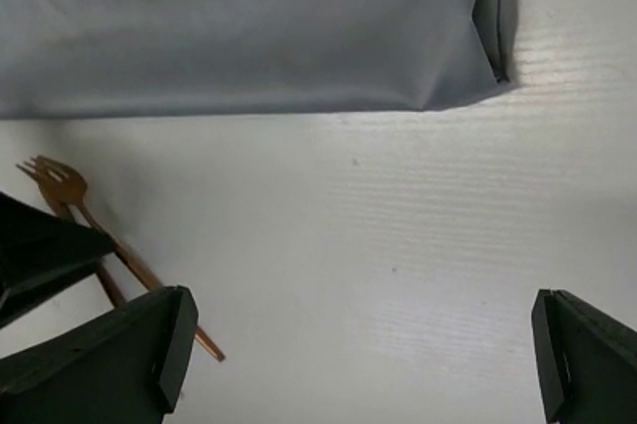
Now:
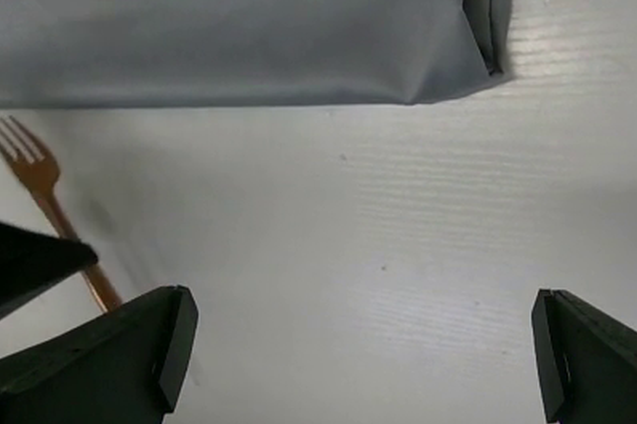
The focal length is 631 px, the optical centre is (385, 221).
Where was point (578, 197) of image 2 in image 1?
[582, 199]
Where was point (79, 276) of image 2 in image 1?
[93, 276]
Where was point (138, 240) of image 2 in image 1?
[154, 245]
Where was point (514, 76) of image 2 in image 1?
[520, 83]
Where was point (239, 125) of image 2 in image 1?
[255, 133]
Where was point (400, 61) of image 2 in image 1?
[412, 70]
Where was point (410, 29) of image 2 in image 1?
[421, 40]
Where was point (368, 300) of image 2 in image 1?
[379, 301]
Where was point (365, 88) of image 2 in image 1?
[378, 96]
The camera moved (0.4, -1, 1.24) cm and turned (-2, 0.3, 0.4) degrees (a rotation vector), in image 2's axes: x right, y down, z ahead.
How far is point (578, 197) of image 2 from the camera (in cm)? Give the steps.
Match in image 1: (582, 199)
Lens distortion: small
With the camera's turn undone = (582, 199) rotated by (2, -0.3, -0.4) degrees = (579, 176)
Shift in y = 176 - 197 = -21 px
Pixels from centre = 176 - 221 = -45 px
Depth = (focal length * move down - pixels from centre * move ahead) / shift = (631 * (-1) - (-45) * 1.24) / (-21) = (-631 - (-55.8)) / (-21) = -575.2 / (-21) = 27.4 cm
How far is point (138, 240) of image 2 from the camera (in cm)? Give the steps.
Match in image 1: (154, 245)
Lens distortion: small
With the camera's turn undone = (154, 245) rotated by (2, -0.3, -0.4) degrees = (151, 225)
Shift in y = 225 - 240 = -15 px
Pixels from centre = 225 - 221 = 4 px
Depth = (focal length * move down - pixels from centre * move ahead) / shift = (631 * (-1) - 4 * 1.24) / (-15) = (-631 - 4.96) / (-15) = -635.96 / (-15) = 42.4 cm
